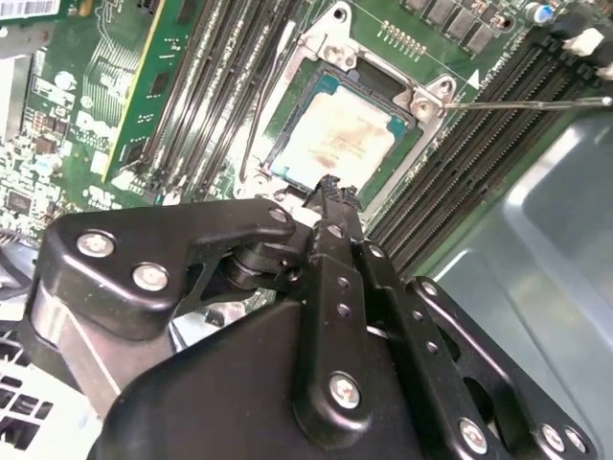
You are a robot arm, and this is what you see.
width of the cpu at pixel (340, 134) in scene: 43 mm
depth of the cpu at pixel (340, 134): 173 mm
